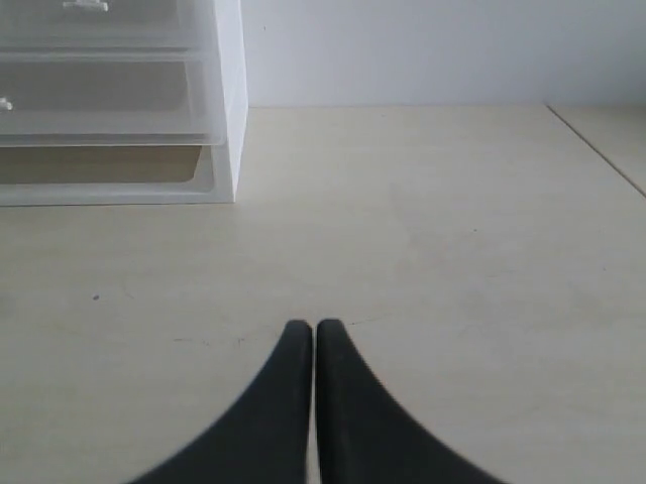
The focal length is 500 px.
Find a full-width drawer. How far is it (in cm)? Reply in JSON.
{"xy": [88, 98], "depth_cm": 41.4}
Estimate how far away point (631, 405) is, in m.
0.295
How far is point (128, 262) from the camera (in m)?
0.395
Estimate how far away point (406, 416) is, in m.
0.077
